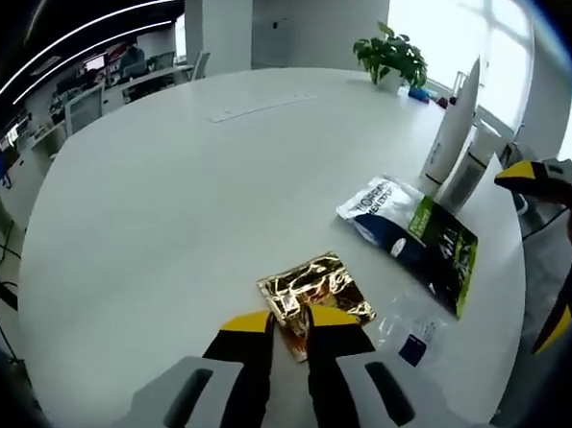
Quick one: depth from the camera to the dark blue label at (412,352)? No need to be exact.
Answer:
Somewhere near 100 mm.
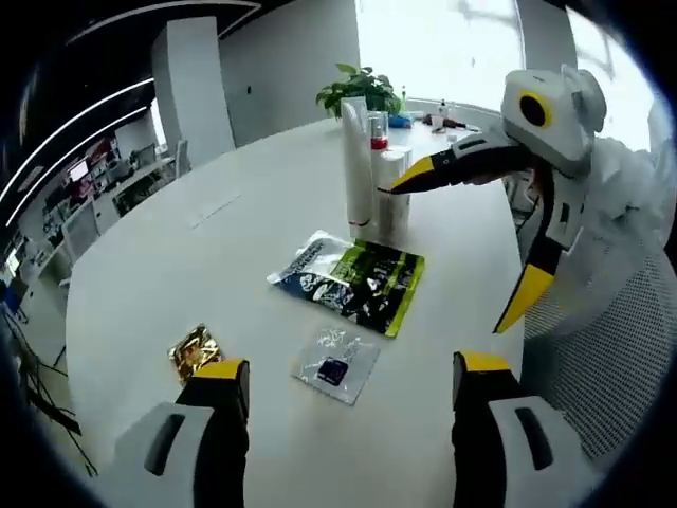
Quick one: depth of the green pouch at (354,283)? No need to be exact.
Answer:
Somewhere near 251 mm.
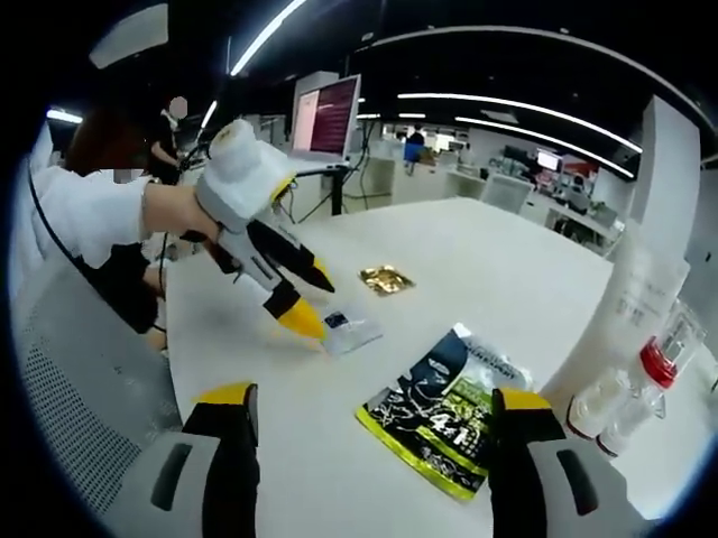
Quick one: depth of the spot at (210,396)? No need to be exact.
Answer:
Somewhere near 76 mm.
